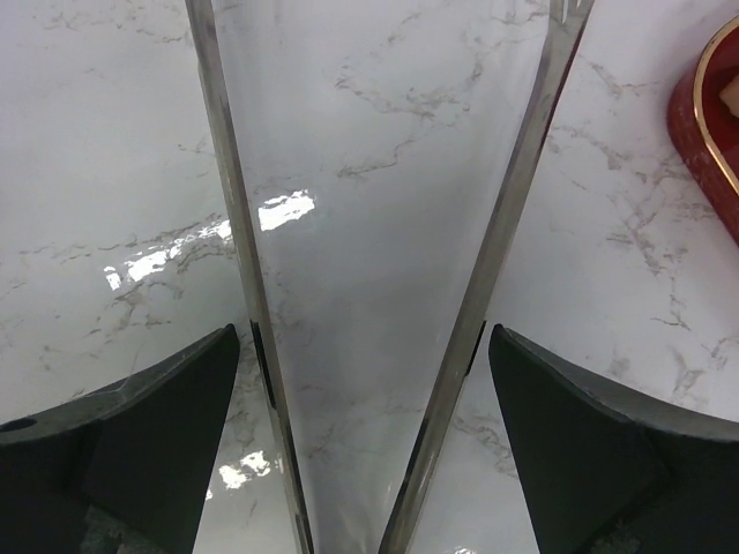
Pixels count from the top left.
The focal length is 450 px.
distance from camera to point (258, 229)? Estimated at 6.1 inches.
Tell me the distance from the camera to point (217, 283). About 6.1 inches.
Range to point (307, 144)? 6.2 inches, roughly.
